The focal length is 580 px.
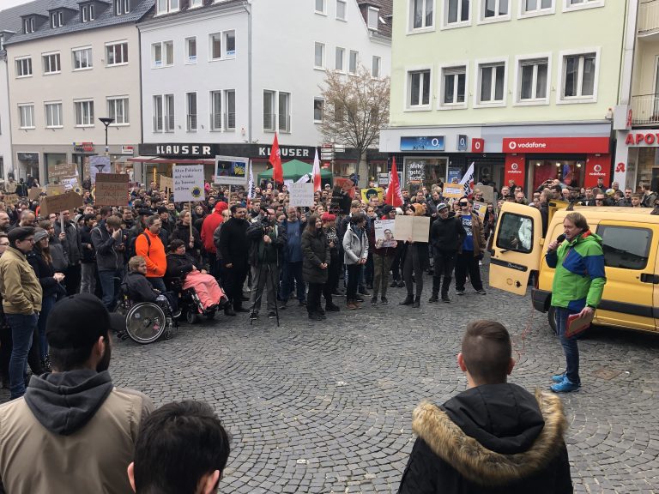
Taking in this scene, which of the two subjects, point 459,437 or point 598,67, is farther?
point 598,67

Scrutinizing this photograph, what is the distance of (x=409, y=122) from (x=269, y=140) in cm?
1017

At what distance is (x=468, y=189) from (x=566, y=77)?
9.36 m

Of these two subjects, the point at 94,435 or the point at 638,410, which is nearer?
the point at 94,435

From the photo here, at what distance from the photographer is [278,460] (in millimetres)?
5109

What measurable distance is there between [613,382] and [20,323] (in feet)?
22.2

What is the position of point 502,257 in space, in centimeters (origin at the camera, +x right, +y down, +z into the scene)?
(292, 18, 984)

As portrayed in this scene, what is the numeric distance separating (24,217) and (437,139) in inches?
818

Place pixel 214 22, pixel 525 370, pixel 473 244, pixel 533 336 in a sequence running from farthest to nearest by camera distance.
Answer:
pixel 214 22 > pixel 473 244 > pixel 533 336 > pixel 525 370

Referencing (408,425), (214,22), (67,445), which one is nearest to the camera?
(67,445)

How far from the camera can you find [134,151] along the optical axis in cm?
3834

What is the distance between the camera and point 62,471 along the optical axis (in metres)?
2.19

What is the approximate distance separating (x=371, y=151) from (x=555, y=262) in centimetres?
3340

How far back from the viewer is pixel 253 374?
7.32 metres

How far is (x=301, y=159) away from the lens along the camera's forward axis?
120 feet

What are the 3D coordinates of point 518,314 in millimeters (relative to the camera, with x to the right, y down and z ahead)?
(3354, 1194, 10320)

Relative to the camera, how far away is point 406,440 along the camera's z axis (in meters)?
5.46

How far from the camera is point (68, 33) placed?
4094 centimetres

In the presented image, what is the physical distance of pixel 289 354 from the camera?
8.12 meters

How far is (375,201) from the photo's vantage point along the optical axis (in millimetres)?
13414

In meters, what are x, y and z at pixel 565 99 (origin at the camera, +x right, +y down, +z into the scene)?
(9.26, -5.82, 22.88)

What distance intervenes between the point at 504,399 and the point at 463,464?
32 centimetres

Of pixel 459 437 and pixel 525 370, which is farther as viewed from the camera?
pixel 525 370
